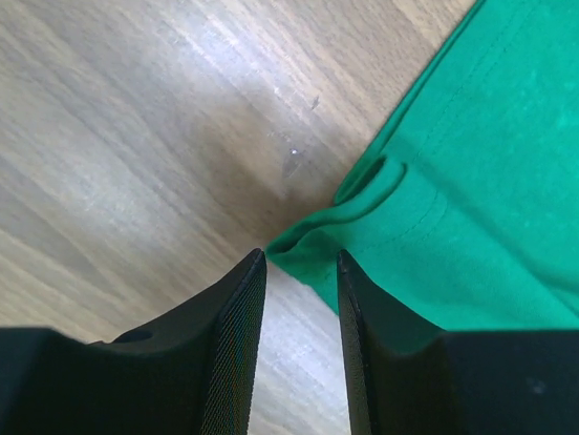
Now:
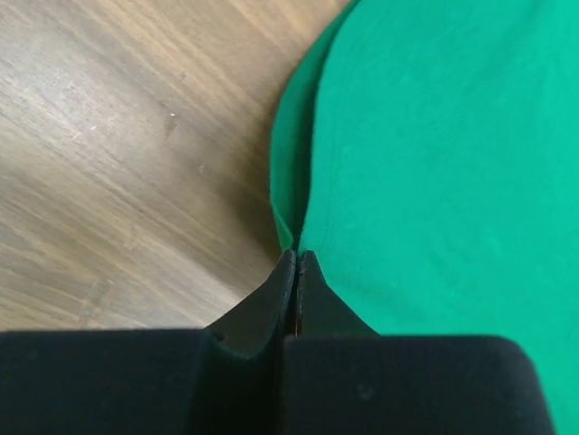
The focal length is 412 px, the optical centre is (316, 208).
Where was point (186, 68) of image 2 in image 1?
[321, 93]
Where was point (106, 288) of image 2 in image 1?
hidden
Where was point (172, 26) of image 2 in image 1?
[312, 37]
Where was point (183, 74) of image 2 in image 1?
[316, 100]
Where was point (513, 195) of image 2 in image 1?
out of view
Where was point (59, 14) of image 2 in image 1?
[177, 21]
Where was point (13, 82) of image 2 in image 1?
[117, 103]
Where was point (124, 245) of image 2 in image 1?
hidden
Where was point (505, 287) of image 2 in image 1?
out of view
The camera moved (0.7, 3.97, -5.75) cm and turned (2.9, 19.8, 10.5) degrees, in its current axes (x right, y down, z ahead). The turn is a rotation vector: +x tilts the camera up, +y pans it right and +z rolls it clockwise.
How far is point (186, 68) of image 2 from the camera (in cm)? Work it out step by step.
Match in image 1: (321, 93)
Lens distortion: small
Without the rotation = (321, 93) rotated by (-2.9, -19.8, -10.5) degrees = (154, 123)
Disparity in y = 123 − 68 = 55 px
Pixels from centre = 123 − 208 = -85 px
Depth = (focal length × move down − pixels from centre × move ahead) / disparity = (412 × 3.97 − (-85) × (-5.75)) / 55 = (1635.64 − 488.75) / 55 = 1146.89 / 55 = 20.9 cm
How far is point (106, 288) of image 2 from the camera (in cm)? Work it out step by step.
Match in image 1: hidden, so can't triangulate
Estimated depth ≈ 19.6 cm
